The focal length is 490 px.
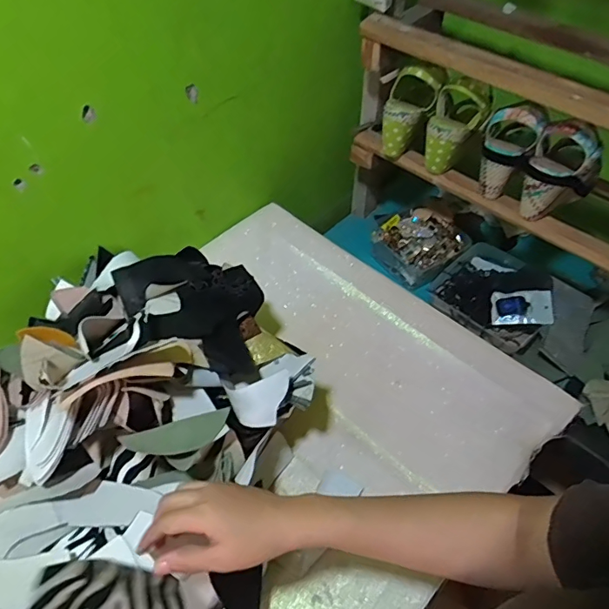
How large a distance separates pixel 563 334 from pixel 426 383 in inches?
13.43

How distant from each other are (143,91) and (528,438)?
2.196 feet

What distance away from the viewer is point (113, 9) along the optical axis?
0.54 m

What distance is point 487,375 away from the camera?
697mm

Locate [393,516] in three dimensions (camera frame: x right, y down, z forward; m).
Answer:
(0.074, 0.176, 0.403)

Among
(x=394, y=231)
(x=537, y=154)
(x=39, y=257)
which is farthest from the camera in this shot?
(x=394, y=231)

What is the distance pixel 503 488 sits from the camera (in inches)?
24.44

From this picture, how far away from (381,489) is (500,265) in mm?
528

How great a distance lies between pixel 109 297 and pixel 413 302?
1.468ft

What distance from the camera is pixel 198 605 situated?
48.4 cm

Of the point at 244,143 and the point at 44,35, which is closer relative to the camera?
the point at 44,35

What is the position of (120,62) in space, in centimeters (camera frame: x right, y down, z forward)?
(-21.8, -28.7, 57.6)

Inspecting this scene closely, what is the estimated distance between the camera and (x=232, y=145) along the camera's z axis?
80.7cm

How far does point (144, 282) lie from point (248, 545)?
32.8cm

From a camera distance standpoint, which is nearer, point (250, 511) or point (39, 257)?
point (250, 511)

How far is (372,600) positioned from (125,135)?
0.63 m

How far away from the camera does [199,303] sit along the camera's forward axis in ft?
1.90

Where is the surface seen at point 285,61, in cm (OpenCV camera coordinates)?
(-3.2, -41.1, 82.3)

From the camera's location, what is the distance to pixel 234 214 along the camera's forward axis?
0.86 m

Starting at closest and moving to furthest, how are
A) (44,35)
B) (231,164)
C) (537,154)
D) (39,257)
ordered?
(44,35) → (39,257) → (537,154) → (231,164)

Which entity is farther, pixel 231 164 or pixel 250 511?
pixel 231 164

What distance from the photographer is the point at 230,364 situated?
54.0 cm

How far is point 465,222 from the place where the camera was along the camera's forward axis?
3.617ft
